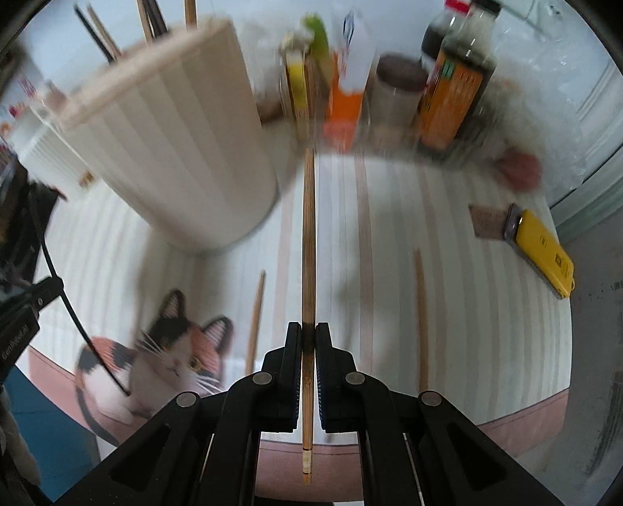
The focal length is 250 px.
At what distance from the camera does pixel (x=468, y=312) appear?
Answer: 226 millimeters
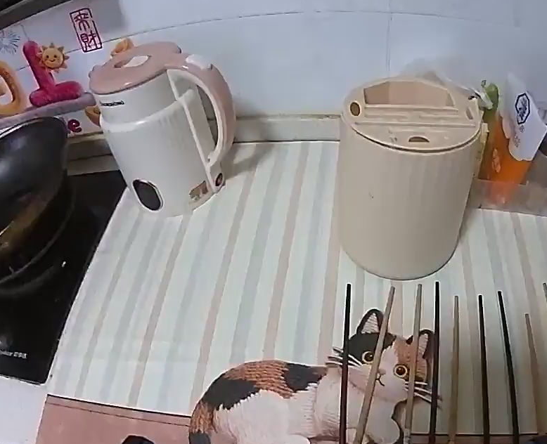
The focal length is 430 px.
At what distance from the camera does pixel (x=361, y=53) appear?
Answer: 599 millimeters
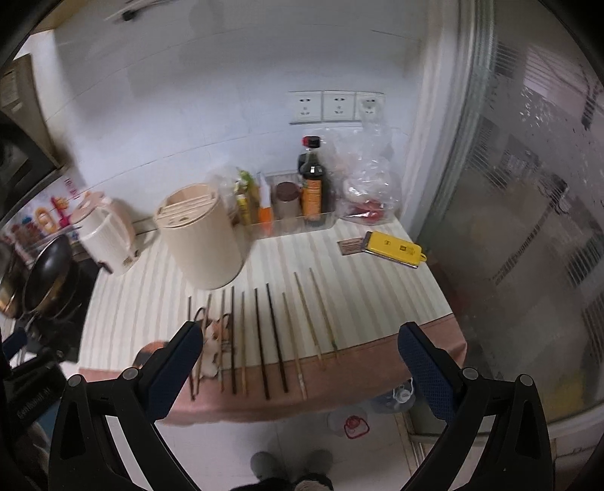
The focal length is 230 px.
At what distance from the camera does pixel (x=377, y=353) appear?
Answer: 419 millimeters
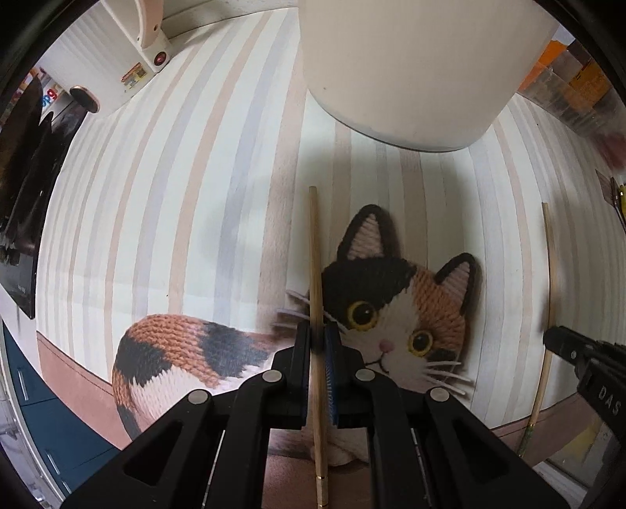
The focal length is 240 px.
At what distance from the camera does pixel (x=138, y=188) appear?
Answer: 150 millimeters
